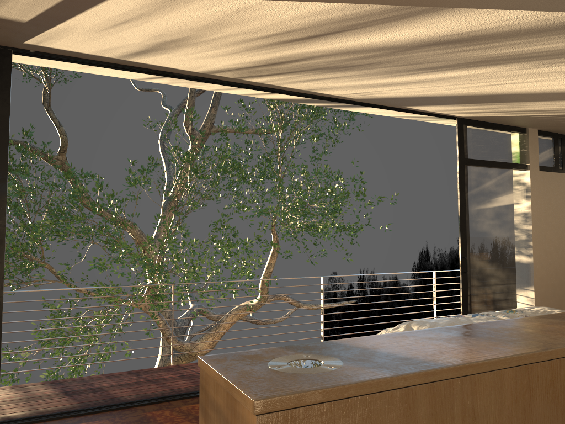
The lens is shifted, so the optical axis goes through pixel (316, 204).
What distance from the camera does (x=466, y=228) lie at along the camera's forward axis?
5162 millimetres

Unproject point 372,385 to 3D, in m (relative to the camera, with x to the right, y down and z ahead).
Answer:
(0.09, 0.29, 0.80)

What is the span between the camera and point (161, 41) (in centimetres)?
281

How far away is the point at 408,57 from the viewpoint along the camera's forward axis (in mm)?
2775

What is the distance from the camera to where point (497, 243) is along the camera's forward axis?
5.37 metres

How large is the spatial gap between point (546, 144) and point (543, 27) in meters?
4.20

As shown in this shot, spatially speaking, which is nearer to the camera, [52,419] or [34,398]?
[52,419]

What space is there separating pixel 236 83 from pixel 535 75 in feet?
7.42

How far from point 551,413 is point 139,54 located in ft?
10.2

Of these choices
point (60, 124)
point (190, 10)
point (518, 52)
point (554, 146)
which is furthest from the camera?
point (60, 124)

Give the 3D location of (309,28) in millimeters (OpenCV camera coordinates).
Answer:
(-32, -848, 2354)

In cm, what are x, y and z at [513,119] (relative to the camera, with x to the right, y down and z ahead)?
(204, -88, 505)

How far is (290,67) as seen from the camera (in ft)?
10.7

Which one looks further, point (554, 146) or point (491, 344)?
point (554, 146)

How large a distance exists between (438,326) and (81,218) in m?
5.81

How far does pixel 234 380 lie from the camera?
806mm

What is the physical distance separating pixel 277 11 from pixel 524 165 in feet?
14.4

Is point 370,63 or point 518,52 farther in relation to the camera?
point 370,63

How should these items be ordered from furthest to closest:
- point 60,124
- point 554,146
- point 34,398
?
point 60,124 → point 554,146 → point 34,398

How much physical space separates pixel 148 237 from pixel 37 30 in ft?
14.2

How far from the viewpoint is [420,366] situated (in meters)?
0.88

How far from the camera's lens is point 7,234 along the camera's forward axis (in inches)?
281

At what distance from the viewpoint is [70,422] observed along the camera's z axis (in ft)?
10.5
